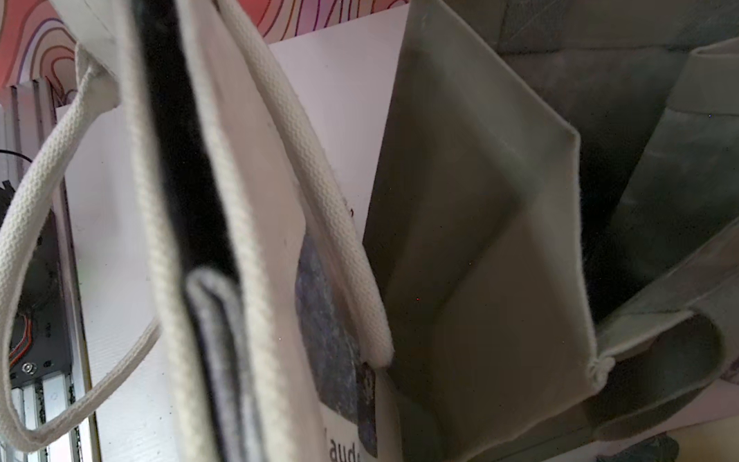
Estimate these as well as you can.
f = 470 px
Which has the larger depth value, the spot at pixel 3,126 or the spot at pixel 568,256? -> The spot at pixel 3,126 sits farther back.
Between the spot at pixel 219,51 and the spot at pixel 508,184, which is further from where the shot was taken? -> Probably the spot at pixel 508,184.
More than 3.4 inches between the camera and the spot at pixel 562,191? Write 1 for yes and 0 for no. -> 1
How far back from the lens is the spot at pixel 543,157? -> Around 8.4 inches.
